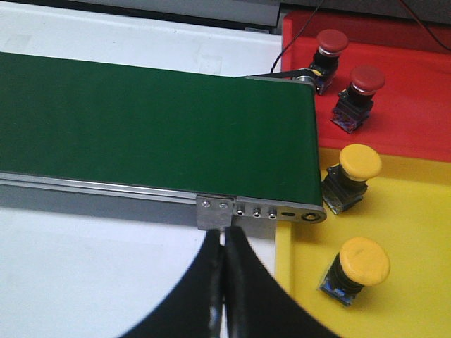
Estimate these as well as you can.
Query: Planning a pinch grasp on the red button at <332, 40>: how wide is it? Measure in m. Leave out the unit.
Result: 0.037
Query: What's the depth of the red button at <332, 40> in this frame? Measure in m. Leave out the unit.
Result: 0.416
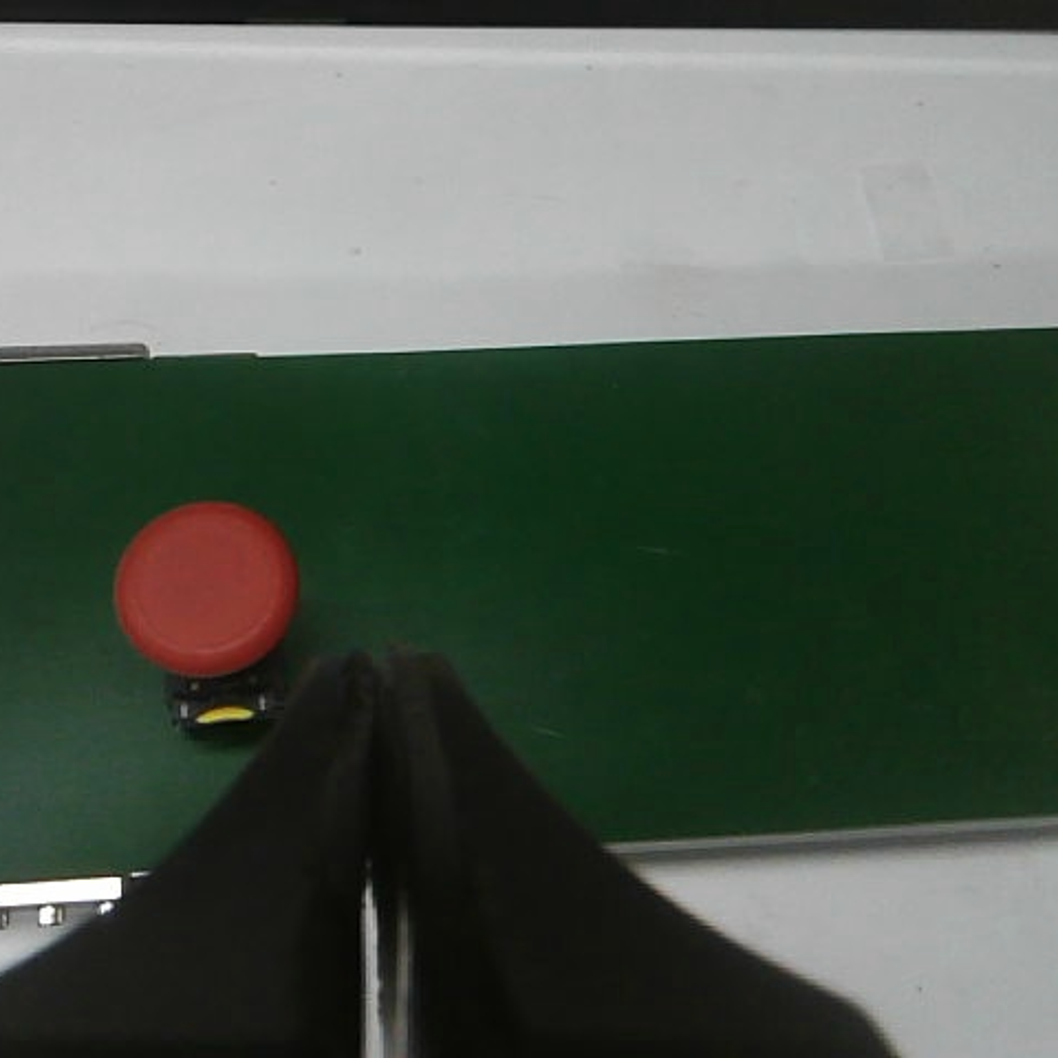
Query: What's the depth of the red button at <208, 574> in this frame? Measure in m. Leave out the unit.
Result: 0.243
